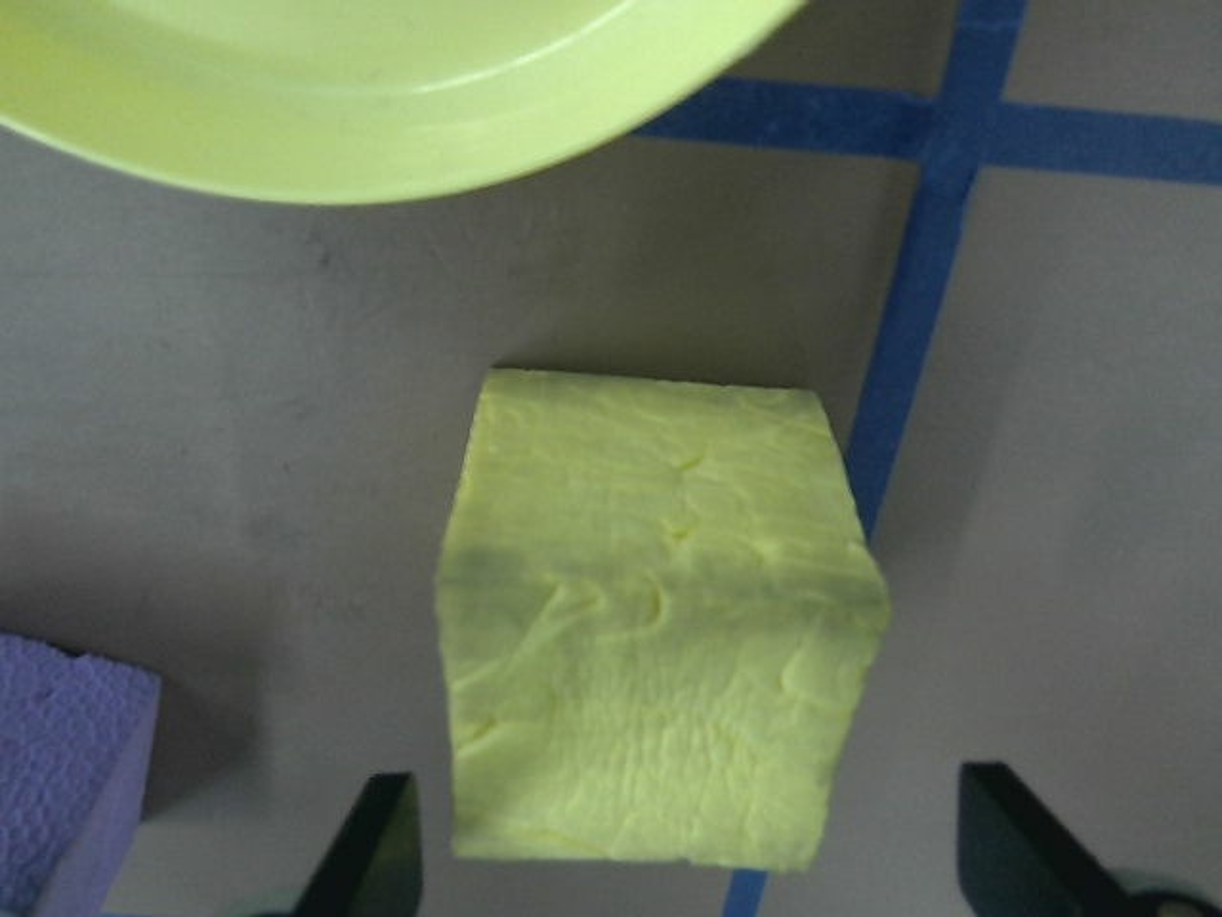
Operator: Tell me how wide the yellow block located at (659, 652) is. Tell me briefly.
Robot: Approximately 6.1cm.
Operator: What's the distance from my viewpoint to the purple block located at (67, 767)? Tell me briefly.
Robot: Approximately 18.0cm.
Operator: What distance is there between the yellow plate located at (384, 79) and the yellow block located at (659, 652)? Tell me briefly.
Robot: That's roughly 9.2cm.
